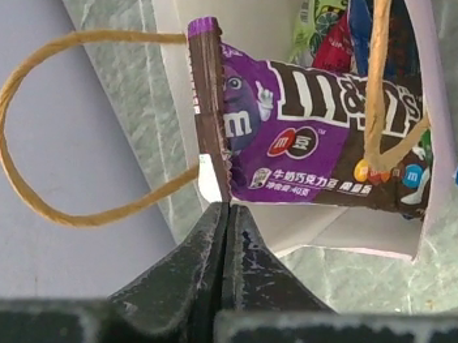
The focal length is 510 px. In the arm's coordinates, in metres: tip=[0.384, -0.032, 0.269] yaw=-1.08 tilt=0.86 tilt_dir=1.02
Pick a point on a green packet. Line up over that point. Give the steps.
Green packet: at (316, 7)
Where the gripper would land: (440, 130)
Gap right in the image ≈ -0.067 m
Gap up in the image ≈ 0.083 m
Image right, in the arm's axes = (cos(yaw), sin(yaw)) = (cos(-1.08), sin(-1.08)) = (0.471, -0.882)
Image up, in the arm's axes = (-sin(yaw), cos(yaw)) = (0.882, 0.471)
Move = gap right × image right + gap up × image up = -0.067 × (0.471, -0.882) + 0.083 × (0.882, 0.471) = (0.042, 0.098) m
Target = tip + move = (0.384, -0.032) + (0.042, 0.098) = (0.426, 0.066) m
Distance to move = √(0.042² + 0.098²) = 0.107 m
Lined up already (within 0.02 m)? 0.107 ≥ 0.02, so no
